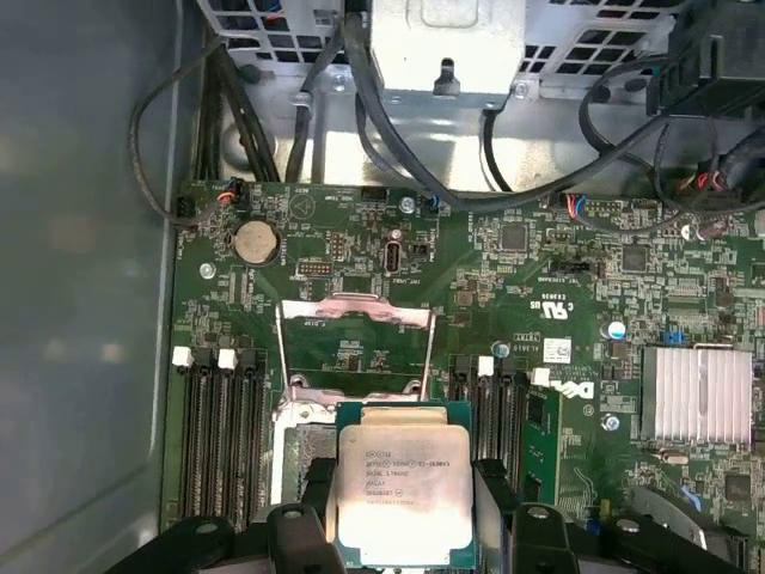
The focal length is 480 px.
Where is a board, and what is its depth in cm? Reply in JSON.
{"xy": [530, 286], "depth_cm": 22.6}
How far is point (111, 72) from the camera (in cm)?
17.6
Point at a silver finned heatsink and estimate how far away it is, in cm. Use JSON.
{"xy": [697, 389], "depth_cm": 21.3}
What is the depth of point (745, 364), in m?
0.216
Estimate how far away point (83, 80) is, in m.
0.160
